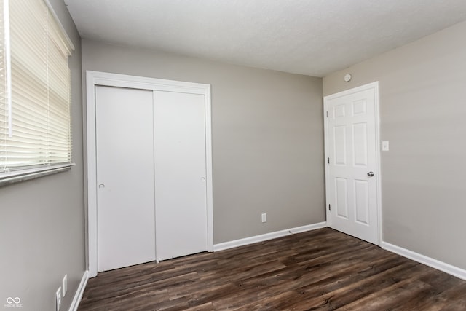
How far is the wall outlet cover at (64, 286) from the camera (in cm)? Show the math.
Opposite edges: (64, 274), (64, 296)
Physical size ≈ 15.5 cm
Size in the image = 296 - 274 = 22 px
Focal length ≈ 210 px
Depth = focal length × physical size / size in the image = 210 × 15.5 / 22 = 148.0 cm
